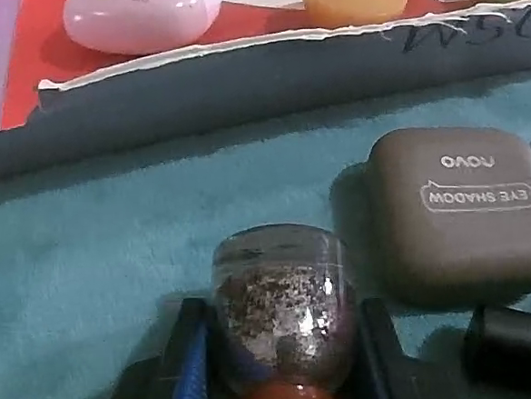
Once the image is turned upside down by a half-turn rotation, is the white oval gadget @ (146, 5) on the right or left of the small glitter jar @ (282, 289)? right
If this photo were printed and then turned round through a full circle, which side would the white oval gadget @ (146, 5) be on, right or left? left
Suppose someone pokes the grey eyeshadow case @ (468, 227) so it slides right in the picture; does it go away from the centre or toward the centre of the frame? away from the centre
